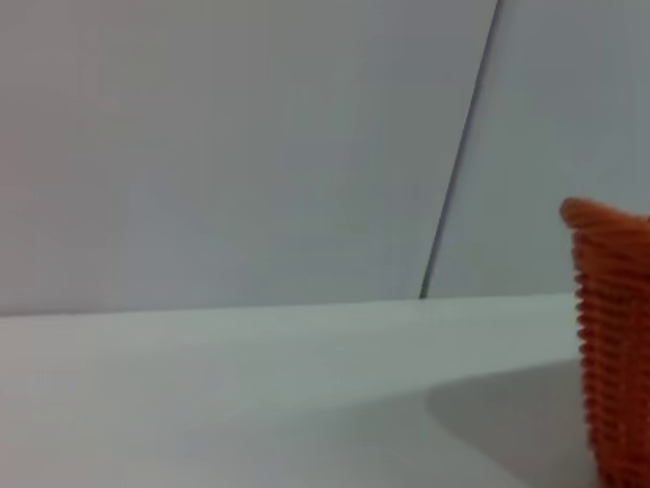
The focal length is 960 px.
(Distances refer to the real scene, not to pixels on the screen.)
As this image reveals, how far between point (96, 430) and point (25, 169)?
0.139m

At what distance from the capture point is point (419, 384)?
52.6 cm

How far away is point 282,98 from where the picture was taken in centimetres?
52.7

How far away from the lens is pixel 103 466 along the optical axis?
0.399 m

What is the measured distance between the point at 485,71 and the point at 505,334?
170 mm

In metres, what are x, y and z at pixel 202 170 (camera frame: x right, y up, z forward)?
(-0.066, 0.040, 0.524)

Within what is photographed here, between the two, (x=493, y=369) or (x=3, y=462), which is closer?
(x=3, y=462)

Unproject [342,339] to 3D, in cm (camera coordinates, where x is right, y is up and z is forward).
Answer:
(1.0, -5.7, 56.6)

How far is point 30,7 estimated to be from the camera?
451 millimetres

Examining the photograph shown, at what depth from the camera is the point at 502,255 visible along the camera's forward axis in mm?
656

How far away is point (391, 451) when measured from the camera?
0.453 meters

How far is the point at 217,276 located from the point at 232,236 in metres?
0.025

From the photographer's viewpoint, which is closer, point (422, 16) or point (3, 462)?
point (3, 462)

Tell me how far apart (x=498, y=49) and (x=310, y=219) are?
0.502 feet

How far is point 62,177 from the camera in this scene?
0.489 m

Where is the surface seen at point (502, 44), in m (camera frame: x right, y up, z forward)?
(0.107, 0.120, 0.579)

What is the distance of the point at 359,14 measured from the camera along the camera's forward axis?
528mm

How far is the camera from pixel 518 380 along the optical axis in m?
0.558

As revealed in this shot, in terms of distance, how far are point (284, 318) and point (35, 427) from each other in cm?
19.0

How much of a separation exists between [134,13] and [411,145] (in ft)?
0.617

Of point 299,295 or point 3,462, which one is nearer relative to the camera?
point 3,462
